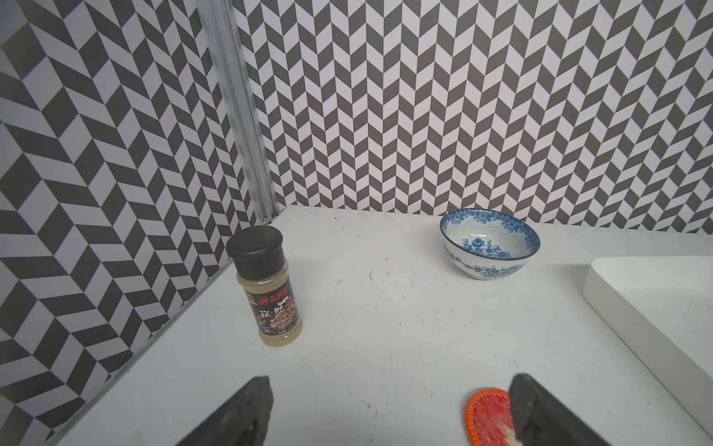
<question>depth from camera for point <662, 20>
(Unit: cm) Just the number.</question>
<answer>34.0</answer>
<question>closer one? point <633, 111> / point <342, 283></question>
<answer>point <342, 283></answer>
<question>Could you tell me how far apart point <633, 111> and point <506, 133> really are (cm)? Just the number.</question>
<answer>18.8</answer>
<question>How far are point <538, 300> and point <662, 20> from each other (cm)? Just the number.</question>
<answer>40.1</answer>
